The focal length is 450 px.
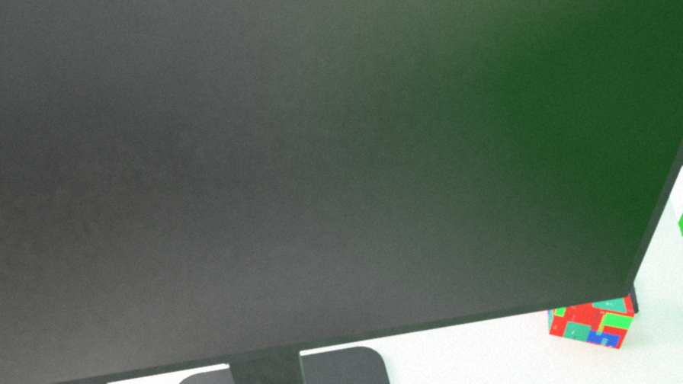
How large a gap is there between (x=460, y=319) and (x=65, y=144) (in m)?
0.291

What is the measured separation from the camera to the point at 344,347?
1.625 ft

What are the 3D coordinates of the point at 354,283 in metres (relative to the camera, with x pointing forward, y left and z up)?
(0.311, -0.009, -0.064)

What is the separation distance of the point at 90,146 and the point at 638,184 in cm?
33.6

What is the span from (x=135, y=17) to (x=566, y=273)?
0.328 metres

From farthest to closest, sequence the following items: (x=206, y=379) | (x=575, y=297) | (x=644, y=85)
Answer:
(x=206, y=379)
(x=575, y=297)
(x=644, y=85)

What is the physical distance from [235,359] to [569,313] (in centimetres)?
34.5

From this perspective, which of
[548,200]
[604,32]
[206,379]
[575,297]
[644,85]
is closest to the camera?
[604,32]

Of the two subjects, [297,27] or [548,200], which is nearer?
[297,27]

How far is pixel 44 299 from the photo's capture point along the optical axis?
0.277 metres

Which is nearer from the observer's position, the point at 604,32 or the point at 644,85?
the point at 604,32

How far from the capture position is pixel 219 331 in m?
0.316

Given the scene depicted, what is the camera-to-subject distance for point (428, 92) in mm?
241

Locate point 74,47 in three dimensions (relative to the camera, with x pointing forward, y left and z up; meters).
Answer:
(0.203, 0.121, 0.065)

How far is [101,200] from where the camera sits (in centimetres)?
24.6

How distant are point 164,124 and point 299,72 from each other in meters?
0.074

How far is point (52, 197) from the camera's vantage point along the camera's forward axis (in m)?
0.241

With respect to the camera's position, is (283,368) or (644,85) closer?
(644,85)

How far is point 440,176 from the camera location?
0.894 feet

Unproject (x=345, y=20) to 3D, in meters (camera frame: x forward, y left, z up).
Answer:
(0.215, -0.002, 0.082)

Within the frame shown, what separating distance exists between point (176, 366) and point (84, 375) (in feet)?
0.206

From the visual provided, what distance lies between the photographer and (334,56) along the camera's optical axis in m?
0.223

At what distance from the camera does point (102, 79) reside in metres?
0.212
